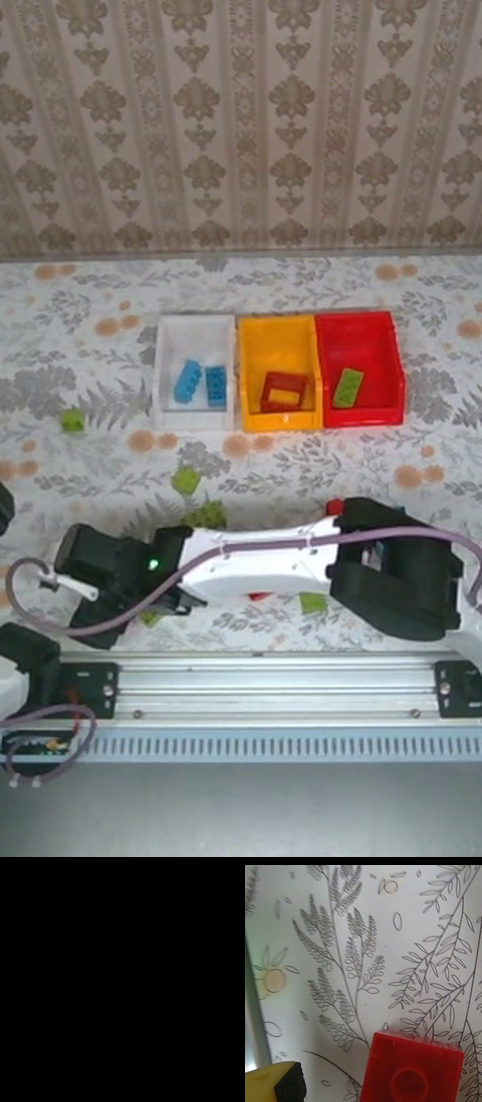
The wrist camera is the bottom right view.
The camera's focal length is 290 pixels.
- lateral offset of the small red studded plastic brick at (408, 1092) from the gripper fingers (meters)? Number only. Positive means left.
= -0.002
- How far is the small red studded plastic brick at (408, 1092) displaced vertically from the end effector's aim, in the end effector frame (meters)? Number only. Count up as positive.
= -0.010
